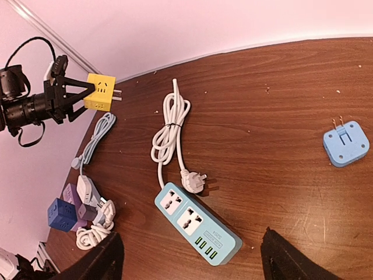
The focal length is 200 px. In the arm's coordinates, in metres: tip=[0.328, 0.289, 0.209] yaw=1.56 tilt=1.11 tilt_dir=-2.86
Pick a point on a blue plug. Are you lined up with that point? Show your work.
Blue plug: at (345, 144)
Where the gripper would land, going straight down: (264, 249)
Error right in the picture ≈ 0.149 m
Error up in the picture ≈ 0.110 m
Picture right, in the arm's axes = (cos(yaw), sin(yaw)) = (cos(1.56), sin(1.56)) = (0.011, 1.000)
Picture up, in the arm's axes = (-sin(yaw), cos(yaw)) = (-1.000, 0.011)
Move = error right × picture right + error up × picture up = 0.149 × (0.011, 1.000) + 0.110 × (-1.000, 0.011) = (-0.108, 0.150) m
New position = tip + move = (0.328, 0.289) + (-0.108, 0.150) = (0.220, 0.439) m
Length of the move = √((-0.108)² + 0.150²) = 0.185 m
Lined up (within 0.02 m)? 0.185 ≥ 0.02, so no
